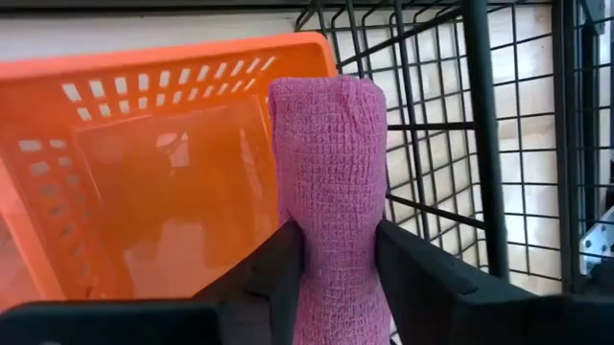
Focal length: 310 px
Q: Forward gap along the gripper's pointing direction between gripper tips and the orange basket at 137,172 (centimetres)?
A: 4.2 centimetres.
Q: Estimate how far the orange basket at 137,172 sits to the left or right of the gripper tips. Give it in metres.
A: Left: 0.092 metres.
